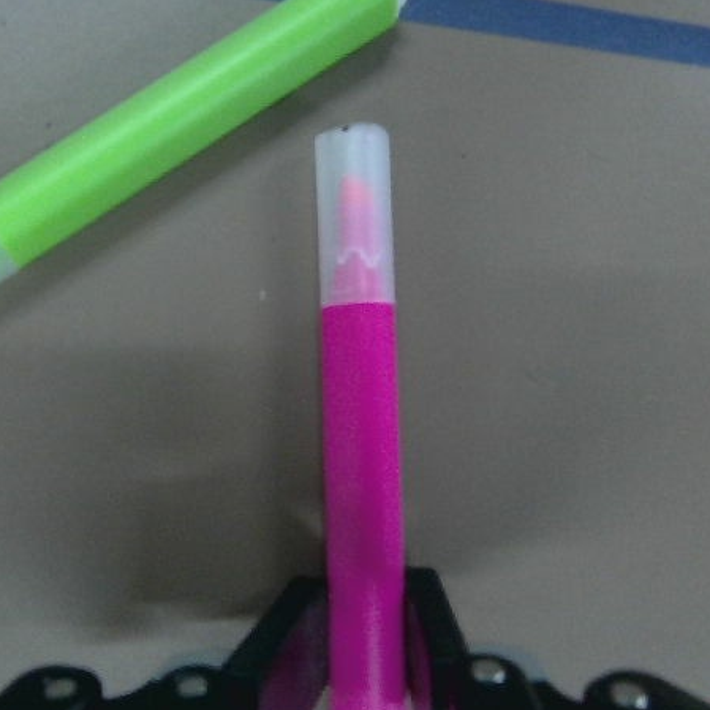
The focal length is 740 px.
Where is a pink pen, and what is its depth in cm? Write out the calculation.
Position in the image: (366, 560)
Opposite edges: (324, 428), (397, 426)
Size in pixels = sqrt((397 - 324)^2 + (428 - 426)^2) = 73 px
Actual size ≈ 1.4 cm
Depth = focal length * actual size / size in pixels = 740 * 1.4 / 73 = 14.2 cm
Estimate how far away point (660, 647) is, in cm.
16.4
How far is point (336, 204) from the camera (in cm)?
14.9
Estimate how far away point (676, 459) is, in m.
0.167
